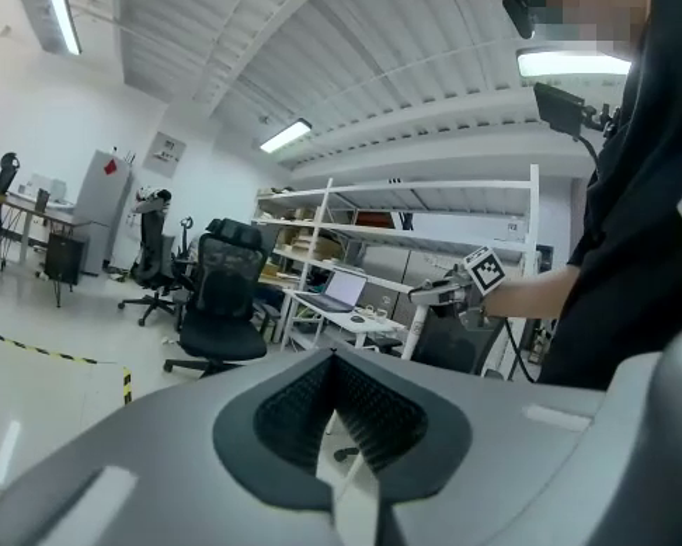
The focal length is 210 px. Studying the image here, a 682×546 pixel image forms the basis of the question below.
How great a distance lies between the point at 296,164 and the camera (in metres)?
4.157

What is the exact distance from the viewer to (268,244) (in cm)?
236.1

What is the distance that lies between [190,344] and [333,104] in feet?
9.482

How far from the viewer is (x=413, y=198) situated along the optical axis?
197.6 cm

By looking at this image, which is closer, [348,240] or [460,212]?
[460,212]

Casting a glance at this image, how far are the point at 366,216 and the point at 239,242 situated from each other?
377.7cm

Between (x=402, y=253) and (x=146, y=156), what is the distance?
435.4 centimetres

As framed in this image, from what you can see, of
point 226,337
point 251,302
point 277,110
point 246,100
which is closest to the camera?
point 226,337

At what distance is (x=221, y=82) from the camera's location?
1753 millimetres

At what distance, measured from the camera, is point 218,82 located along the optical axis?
1.797m

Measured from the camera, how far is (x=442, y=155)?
2.163m

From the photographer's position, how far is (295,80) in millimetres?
1841

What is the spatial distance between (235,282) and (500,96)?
2.830 metres

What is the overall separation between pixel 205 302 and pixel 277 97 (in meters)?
2.678

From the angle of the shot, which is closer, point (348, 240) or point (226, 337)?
point (226, 337)

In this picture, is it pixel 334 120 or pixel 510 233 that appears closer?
pixel 510 233

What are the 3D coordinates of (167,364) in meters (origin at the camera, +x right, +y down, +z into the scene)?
(-1.180, 0.666, 1.166)

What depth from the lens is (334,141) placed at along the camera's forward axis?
9.192ft

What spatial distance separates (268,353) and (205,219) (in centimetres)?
241.1

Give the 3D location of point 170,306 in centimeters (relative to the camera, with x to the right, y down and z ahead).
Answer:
(-189.7, 42.4, 197.5)

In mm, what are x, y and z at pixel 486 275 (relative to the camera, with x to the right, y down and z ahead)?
(273, 10, 360)

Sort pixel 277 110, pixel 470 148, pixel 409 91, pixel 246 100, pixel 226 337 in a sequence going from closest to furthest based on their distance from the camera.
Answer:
pixel 226 337 → pixel 409 91 → pixel 470 148 → pixel 246 100 → pixel 277 110

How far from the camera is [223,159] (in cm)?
296.1
